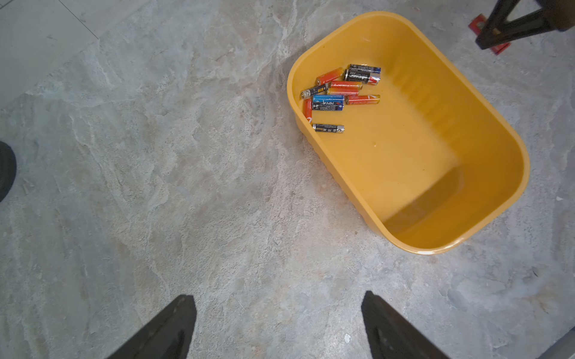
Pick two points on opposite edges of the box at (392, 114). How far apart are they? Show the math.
True span ≈ 24.0 cm
Endpoints: (331, 33), (480, 229)
Span in the image = √((480 - 331)² + (229 - 33)²) = 246 px
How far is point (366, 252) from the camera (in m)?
0.249
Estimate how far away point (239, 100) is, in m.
0.296
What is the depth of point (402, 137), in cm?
26.6
